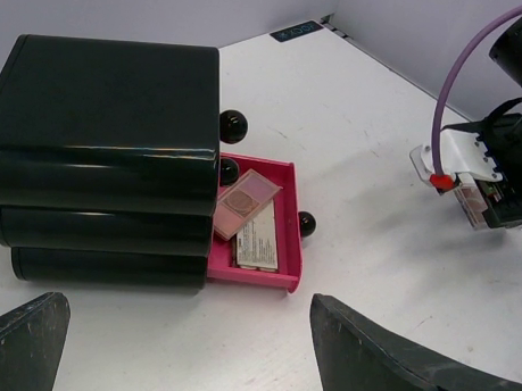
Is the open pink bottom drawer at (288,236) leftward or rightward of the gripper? Relative to the end effector, the open pink bottom drawer falls on the right.
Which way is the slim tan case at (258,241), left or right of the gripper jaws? In this image, the slim tan case sits on the gripper's right.
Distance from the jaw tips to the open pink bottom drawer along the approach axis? Only counting the approach direction, the open pink bottom drawer is forward of the fingertip plane by 0.251 m.
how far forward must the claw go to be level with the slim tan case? Only counting the approach direction, the slim tan case is forward of the fingertip plane by 0.245 m.
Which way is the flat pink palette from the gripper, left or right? Relative to the gripper, the flat pink palette is on the right.
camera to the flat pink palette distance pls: The depth of the flat pink palette is 0.520 m.
